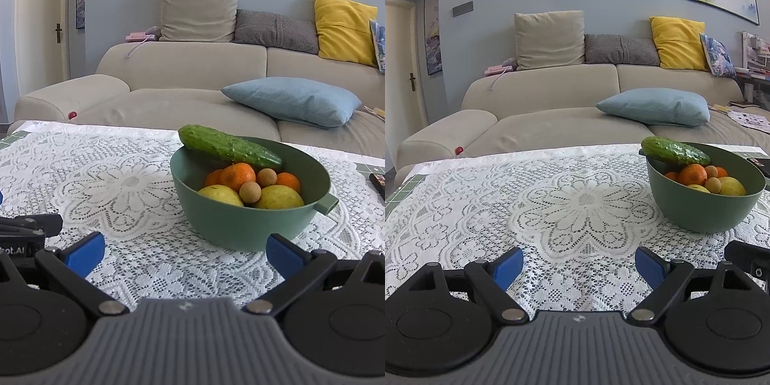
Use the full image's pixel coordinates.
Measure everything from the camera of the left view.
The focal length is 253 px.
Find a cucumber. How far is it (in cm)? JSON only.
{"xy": [228, 147], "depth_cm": 32.0}
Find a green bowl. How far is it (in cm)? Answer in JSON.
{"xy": [240, 221], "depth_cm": 22.3}
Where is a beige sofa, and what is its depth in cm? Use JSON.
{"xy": [190, 84], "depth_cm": 127.7}
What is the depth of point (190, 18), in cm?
123.1
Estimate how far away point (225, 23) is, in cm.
122.5
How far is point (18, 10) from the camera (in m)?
1.68
